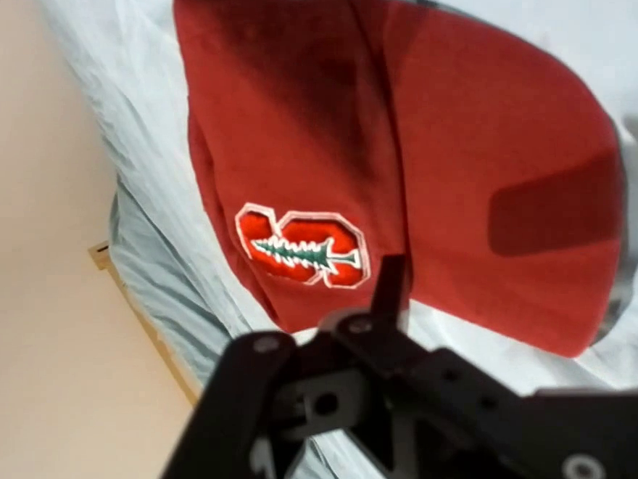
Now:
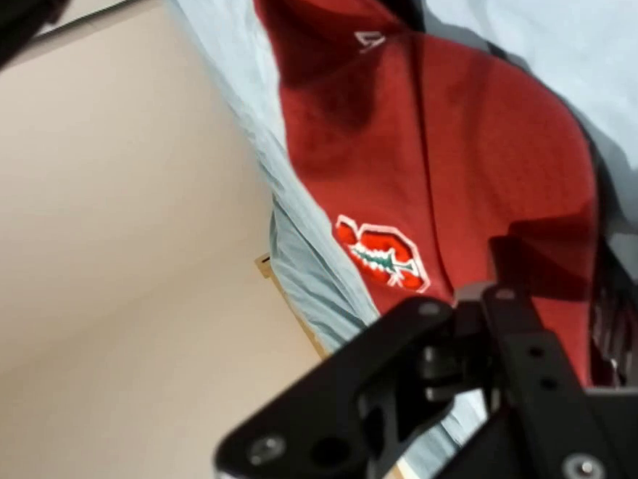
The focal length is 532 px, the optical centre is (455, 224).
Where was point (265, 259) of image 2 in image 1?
[102, 248]
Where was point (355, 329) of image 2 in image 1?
[208, 325]
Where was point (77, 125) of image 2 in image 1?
out of view
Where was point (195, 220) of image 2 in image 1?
[13, 196]
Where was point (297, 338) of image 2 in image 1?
[135, 336]
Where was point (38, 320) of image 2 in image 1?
out of view
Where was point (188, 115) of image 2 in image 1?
[15, 73]
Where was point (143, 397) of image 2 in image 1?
out of view
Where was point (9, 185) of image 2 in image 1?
out of view
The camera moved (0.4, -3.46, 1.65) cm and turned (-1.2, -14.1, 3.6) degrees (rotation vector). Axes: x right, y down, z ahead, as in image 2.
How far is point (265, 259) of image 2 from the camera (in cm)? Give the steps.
In image 1: (102, 248)
Lens distortion: small
Without the rotation = (102, 248) rotated by (1.2, 14.1, -3.6) degrees = (269, 250)
Shift in y = 250 - 259 = -9 px, too small to triangulate
Depth by eye ~ 203.2 cm
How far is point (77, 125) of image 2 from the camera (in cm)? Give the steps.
In image 1: out of view, so can't triangulate
Depth by eye ~ 142.5 cm
